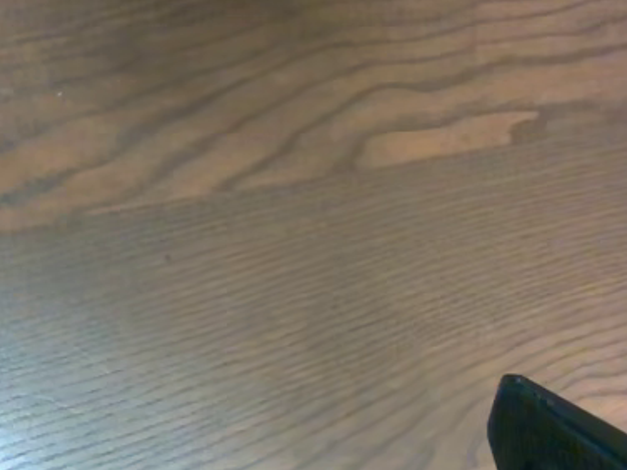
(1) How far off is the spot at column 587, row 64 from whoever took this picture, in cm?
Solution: 36.2 centimetres
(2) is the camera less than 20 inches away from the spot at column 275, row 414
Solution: yes
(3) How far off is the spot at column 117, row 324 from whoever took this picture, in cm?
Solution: 25.7 centimetres
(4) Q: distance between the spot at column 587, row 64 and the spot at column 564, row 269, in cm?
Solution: 12.8 centimetres
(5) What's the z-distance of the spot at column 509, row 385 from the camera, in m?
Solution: 0.098 metres
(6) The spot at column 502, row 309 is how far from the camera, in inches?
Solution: 13.4 inches
